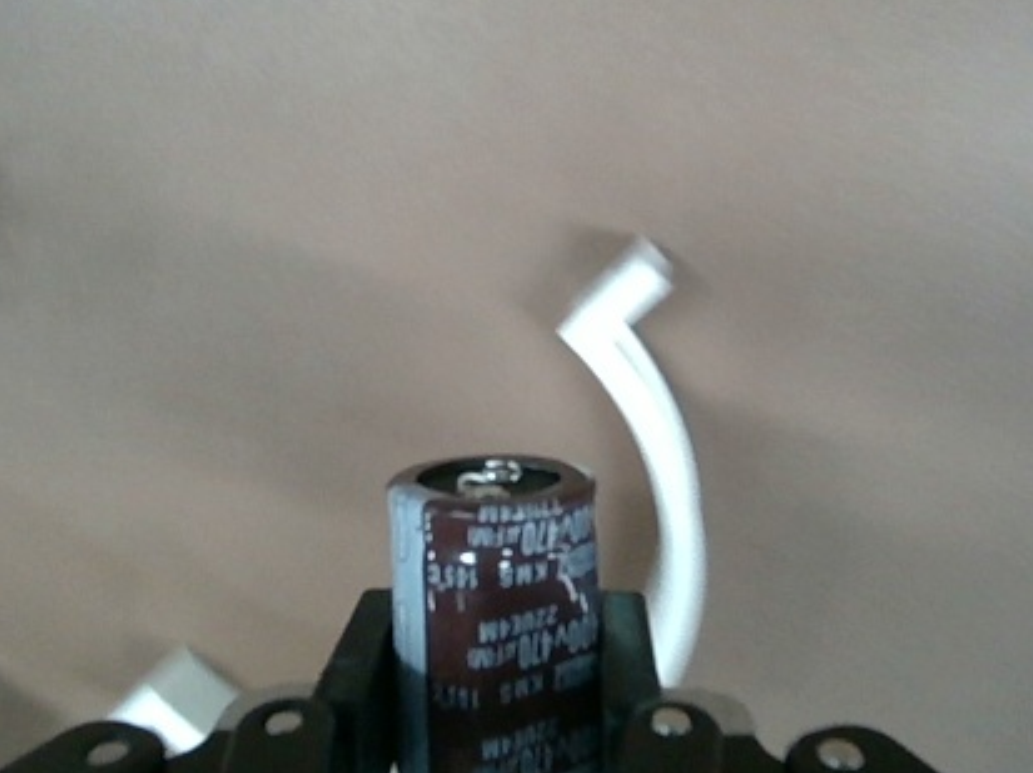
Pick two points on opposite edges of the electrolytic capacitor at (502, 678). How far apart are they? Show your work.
Physical size ≈ 2.8 cm
Edges: (399, 682), (599, 676)
Apparent size = √((599 - 399)² + (682 - 676)²) = 200 px
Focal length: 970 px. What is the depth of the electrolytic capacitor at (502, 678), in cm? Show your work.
Distance from the camera = focal length × physical size / apparent size = 970 × 2.8 / 200 = 13.6 cm
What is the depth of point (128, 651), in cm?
27.6
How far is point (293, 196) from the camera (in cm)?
23.9
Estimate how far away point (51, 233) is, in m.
0.247
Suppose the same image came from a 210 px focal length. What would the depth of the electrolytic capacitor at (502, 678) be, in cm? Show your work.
Distance from the camera = focal length × physical size / apparent size = 210 × 2.8 / 200 = 2.9 cm
